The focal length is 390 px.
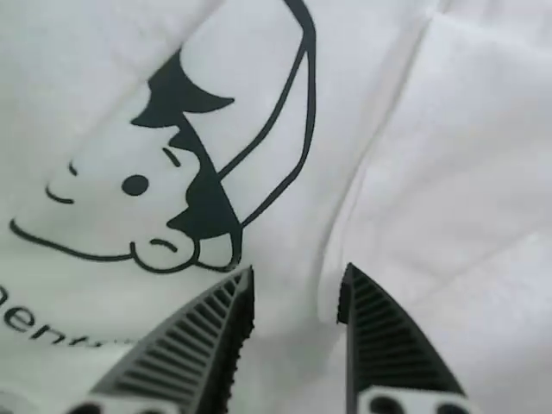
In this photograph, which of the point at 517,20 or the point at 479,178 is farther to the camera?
the point at 479,178

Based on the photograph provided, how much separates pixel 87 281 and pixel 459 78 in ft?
0.55

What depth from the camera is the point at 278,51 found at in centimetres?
13.1

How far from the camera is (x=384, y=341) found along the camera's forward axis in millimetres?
95

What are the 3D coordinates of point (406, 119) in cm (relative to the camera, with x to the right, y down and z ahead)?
(4.6, -3.2, 14.0)

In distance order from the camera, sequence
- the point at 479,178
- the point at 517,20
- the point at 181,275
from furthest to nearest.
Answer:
the point at 181,275 → the point at 479,178 → the point at 517,20

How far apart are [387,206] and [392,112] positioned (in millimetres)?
37

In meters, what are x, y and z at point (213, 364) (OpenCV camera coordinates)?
(-0.014, 0.036, 0.089)

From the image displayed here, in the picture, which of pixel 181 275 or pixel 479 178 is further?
pixel 181 275

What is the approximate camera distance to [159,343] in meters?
0.09

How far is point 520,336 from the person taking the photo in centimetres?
18.3

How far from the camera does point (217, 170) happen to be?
5.92 inches

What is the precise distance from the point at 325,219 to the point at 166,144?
6.9 cm

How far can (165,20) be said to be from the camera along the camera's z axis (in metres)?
0.13

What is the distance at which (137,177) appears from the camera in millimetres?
151

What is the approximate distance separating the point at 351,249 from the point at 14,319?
0.15 m

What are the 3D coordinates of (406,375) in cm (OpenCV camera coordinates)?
(2.8, 3.6, 8.4)

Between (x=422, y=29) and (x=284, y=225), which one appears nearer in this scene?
(x=422, y=29)

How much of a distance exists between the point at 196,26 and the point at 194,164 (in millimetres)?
48

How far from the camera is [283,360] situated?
0.630 ft

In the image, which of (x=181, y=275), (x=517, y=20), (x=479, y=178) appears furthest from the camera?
(x=181, y=275)

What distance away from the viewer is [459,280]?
0.559 ft

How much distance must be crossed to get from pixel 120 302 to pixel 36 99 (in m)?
0.09
